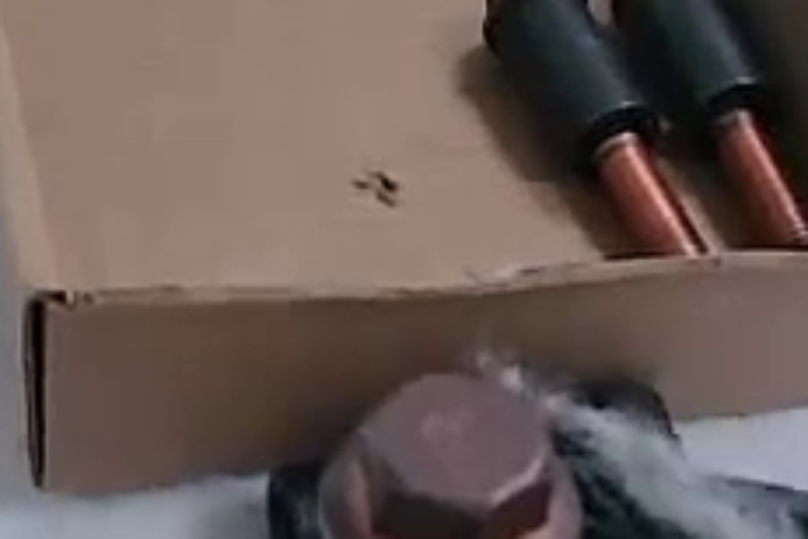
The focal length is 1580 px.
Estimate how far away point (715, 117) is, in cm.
29.2
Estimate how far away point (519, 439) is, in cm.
13.0
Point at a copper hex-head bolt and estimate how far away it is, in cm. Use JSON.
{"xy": [557, 50], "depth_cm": 29.7}
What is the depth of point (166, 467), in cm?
23.9
